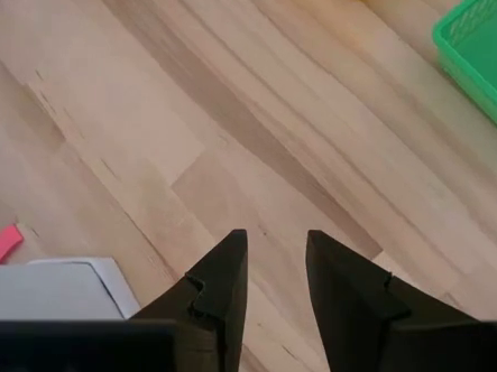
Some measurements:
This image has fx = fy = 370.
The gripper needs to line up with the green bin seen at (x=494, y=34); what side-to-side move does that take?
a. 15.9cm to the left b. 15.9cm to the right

b.

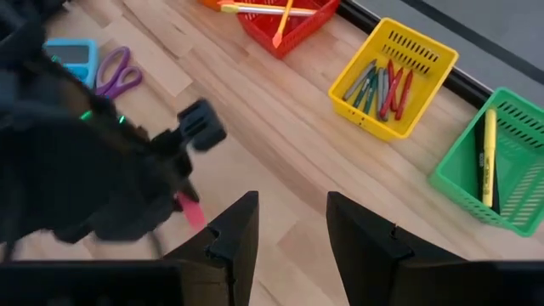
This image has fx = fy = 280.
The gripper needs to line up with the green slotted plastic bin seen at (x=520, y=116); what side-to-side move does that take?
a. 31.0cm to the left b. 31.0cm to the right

b.

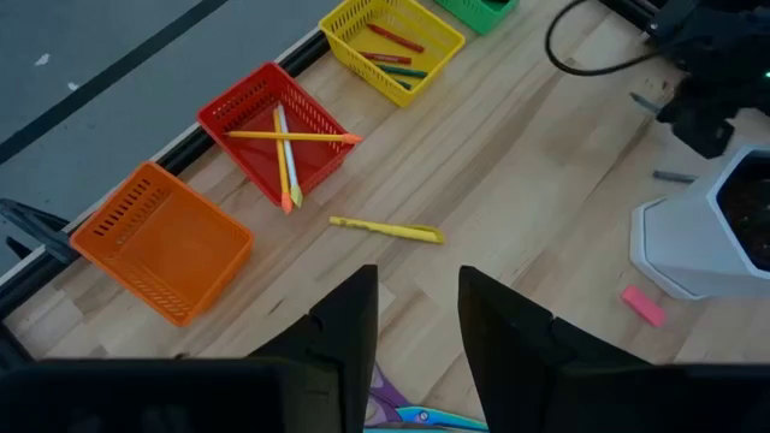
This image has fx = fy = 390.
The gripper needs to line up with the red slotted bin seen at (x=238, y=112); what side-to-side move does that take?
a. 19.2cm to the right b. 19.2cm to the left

b.

